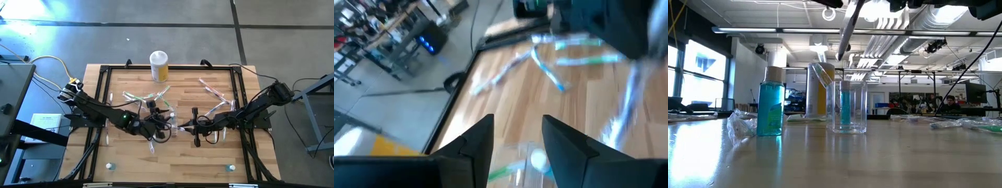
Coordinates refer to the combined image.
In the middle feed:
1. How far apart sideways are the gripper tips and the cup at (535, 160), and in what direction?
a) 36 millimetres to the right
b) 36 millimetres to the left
a
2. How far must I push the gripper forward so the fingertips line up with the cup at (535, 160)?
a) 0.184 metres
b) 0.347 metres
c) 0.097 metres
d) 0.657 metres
c
